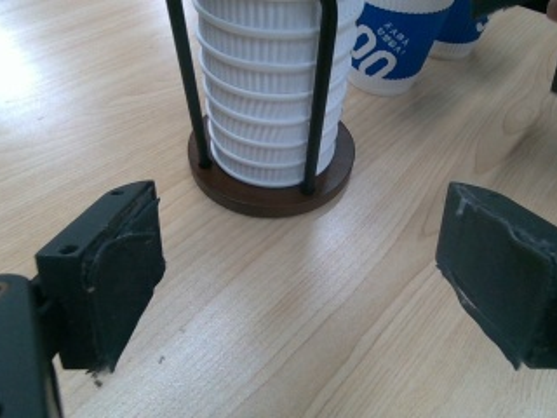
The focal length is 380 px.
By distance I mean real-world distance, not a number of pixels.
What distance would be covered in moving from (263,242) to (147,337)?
0.075m

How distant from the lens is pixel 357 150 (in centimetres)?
26.1

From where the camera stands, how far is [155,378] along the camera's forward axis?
0.534ft

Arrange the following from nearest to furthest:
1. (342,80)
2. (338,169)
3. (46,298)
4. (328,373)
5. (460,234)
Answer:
1. (46,298)
2. (460,234)
3. (328,373)
4. (342,80)
5. (338,169)

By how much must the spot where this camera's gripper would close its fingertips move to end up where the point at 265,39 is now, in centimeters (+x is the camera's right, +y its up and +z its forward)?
(-1.5, 7.2, 4.3)

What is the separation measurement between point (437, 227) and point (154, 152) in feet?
0.611

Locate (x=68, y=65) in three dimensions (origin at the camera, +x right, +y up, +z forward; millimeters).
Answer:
(-177, 121, 316)

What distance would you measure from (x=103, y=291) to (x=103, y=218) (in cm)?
1.6

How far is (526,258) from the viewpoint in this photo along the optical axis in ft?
0.246

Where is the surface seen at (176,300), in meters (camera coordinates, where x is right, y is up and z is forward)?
(-0.050, -0.045, 0.186)

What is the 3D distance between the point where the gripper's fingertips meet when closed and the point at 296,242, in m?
0.100

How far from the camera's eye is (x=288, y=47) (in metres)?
0.157

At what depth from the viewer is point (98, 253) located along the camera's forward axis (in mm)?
73

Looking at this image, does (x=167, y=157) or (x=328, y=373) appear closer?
(x=328, y=373)

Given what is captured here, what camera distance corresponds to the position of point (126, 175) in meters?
0.238

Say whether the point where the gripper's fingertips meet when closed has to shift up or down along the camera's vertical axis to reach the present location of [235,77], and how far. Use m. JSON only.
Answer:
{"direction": "up", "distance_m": 0.062}

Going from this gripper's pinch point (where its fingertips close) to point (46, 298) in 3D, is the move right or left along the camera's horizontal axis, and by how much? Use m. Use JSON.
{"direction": "left", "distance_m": 0.053}

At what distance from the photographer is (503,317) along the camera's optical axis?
0.082m

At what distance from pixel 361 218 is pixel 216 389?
0.121 metres

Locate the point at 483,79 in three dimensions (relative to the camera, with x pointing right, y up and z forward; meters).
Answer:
(0.177, 0.112, 0.326)

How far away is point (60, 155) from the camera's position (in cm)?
24.7

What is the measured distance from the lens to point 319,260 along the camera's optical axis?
204 millimetres

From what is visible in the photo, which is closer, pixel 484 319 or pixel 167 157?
pixel 484 319

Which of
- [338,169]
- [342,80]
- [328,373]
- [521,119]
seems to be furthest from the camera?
[521,119]

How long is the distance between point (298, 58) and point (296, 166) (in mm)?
63

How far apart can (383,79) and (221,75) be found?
16.1 centimetres
